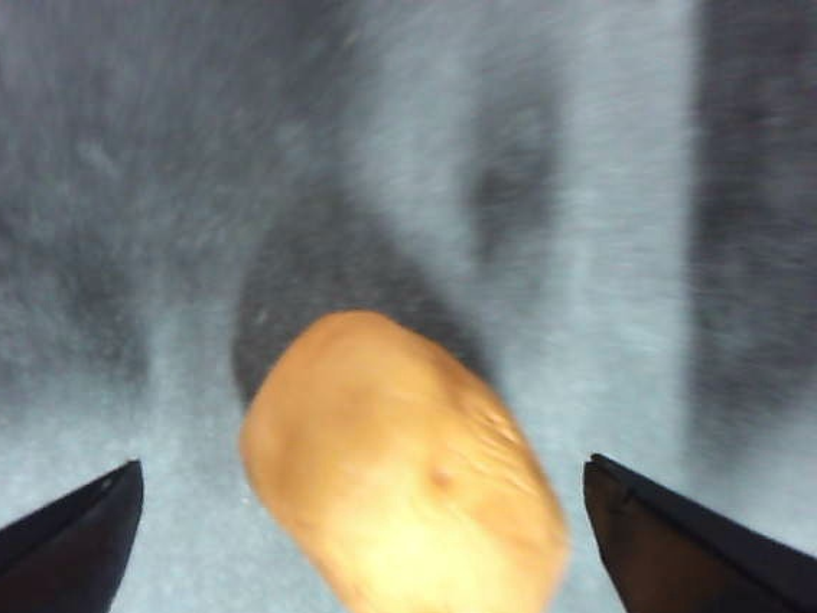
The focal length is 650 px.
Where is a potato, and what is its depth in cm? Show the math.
Position in the image: (386, 457)
Endpoints: (313, 563), (505, 409)
Apparent size = √((505 − 313)² + (563 − 409)²) = 246 px
Actual size ≈ 5.3 cm
Depth = focal length × actual size ÷ apparent size = 650 × 5.3 ÷ 246 = 14.0 cm
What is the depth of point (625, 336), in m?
0.215
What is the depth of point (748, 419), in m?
0.242
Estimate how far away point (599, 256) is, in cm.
20.6
